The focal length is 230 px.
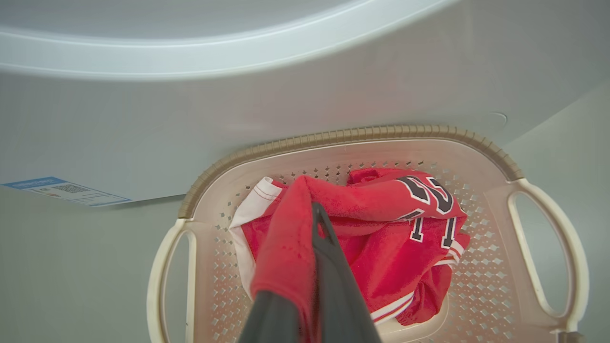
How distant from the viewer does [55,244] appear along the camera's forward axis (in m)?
0.256

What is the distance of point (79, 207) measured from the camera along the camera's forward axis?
26.9 centimetres

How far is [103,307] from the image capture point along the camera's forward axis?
0.246 meters

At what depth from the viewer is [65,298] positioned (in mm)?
243

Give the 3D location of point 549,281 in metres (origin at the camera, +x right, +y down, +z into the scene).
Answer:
(0.354, 0.144, 0.318)

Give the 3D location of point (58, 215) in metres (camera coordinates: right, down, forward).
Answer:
(-0.296, 0.040, 0.264)

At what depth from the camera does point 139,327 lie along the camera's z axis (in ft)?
0.806

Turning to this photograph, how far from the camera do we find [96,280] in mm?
252

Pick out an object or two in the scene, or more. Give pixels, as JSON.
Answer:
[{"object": "basket", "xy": [352, 134]}, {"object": "clothes", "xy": [391, 219]}, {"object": "blue label", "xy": [62, 189]}]

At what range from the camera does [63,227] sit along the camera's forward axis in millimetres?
261

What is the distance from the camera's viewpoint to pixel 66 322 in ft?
0.779
